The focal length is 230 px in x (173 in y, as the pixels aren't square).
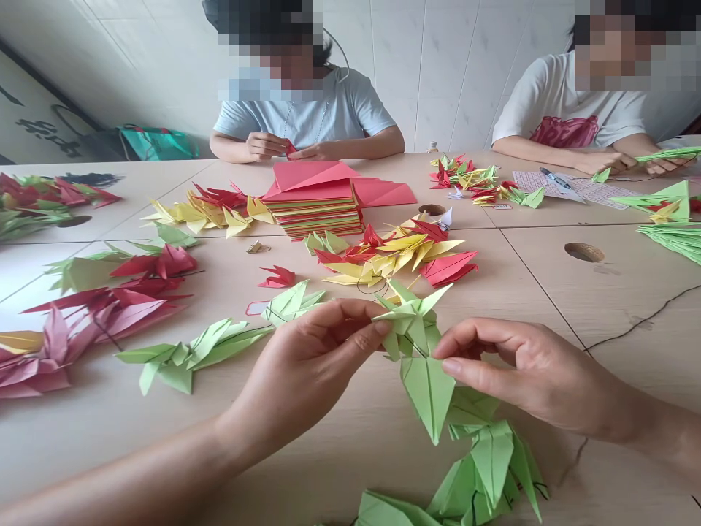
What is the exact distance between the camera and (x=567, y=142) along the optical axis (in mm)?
689

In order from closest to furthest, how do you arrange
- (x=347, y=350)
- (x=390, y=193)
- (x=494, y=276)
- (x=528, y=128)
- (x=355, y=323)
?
(x=347, y=350) < (x=355, y=323) < (x=494, y=276) < (x=390, y=193) < (x=528, y=128)

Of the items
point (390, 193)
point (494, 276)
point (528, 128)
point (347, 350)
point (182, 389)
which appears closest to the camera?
point (347, 350)

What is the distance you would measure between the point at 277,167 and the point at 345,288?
313 millimetres

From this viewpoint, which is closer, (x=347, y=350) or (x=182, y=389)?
(x=347, y=350)

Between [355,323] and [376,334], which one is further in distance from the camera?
[355,323]

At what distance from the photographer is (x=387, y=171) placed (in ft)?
2.018

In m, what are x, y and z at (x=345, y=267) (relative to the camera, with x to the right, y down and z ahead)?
(-0.005, 0.007, 0.315)

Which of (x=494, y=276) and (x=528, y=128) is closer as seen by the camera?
(x=494, y=276)

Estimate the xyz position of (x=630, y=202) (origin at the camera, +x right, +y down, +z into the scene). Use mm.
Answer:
(560, -162, 375)

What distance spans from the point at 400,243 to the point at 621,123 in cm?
93.7

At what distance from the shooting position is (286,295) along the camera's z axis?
28.2 centimetres

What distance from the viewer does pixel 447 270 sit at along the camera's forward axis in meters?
0.285

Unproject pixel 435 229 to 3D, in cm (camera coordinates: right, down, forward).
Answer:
(13.6, -7.1, 35.1)

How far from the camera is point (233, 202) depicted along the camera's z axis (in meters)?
0.526

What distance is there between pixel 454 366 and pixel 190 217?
543 mm

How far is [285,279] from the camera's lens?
1.071 feet

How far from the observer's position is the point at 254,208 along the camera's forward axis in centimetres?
47.9

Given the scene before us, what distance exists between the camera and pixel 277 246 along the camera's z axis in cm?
41.4

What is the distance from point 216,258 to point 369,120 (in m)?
0.682

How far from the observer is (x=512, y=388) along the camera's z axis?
0.365 feet

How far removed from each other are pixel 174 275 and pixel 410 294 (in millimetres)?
356

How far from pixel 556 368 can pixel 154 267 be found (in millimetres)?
483
